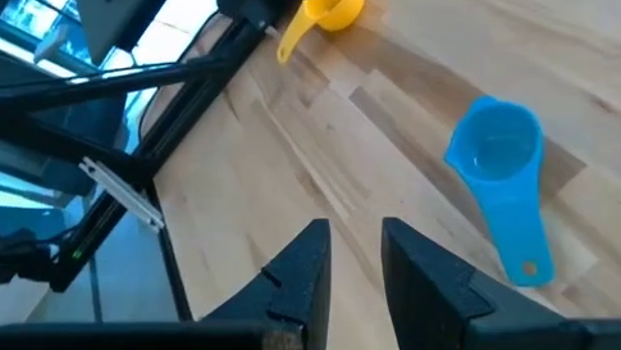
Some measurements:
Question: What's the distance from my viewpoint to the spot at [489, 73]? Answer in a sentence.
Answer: The spot at [489, 73] has a depth from the camera of 36.2 cm.

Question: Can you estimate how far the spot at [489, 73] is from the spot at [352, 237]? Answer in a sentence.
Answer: The real-world distance between the spot at [352, 237] and the spot at [489, 73] is approximately 19.4 cm.

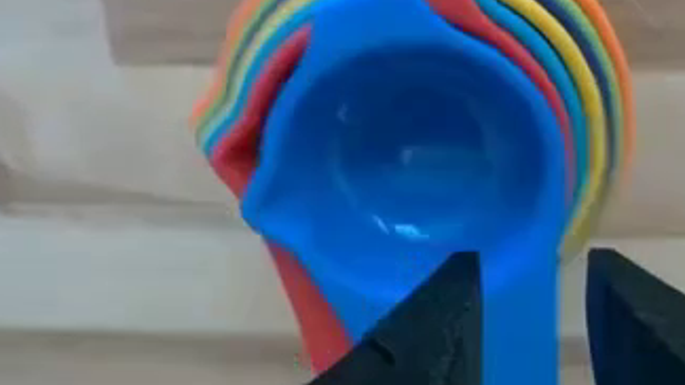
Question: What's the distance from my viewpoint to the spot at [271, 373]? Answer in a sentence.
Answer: The spot at [271, 373] has a depth from the camera of 24.3 cm.

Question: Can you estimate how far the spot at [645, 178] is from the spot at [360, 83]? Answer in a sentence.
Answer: The real-world distance between the spot at [360, 83] and the spot at [645, 178] is approximately 10.9 cm.

